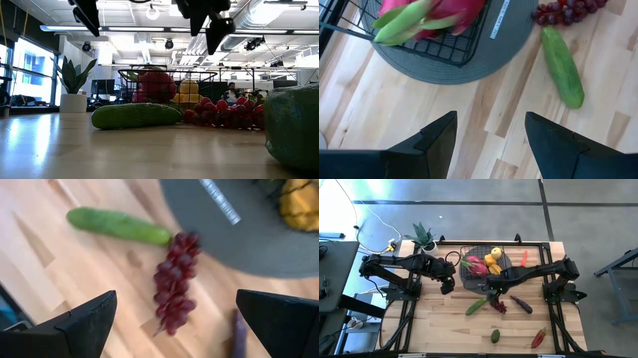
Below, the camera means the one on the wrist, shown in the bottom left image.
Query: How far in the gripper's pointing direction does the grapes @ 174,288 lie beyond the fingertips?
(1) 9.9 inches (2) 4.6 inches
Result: (2)
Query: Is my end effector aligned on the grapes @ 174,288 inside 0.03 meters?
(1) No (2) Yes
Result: (1)
